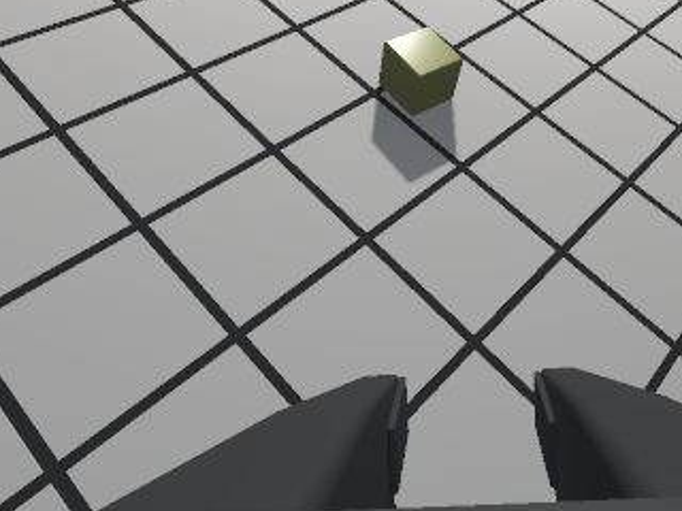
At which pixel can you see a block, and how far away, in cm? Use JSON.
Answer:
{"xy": [418, 71], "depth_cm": 19.5}

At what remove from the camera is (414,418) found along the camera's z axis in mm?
158

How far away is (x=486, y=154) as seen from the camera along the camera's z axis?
8.08 inches

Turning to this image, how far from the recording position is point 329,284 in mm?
177

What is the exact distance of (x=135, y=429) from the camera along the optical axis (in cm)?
15.8

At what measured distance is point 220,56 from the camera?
0.224 m

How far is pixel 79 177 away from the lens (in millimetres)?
193

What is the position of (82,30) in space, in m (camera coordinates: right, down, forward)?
(-0.092, -0.085, 0.226)

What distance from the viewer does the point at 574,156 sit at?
207 millimetres

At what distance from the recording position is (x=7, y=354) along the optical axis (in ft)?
0.546
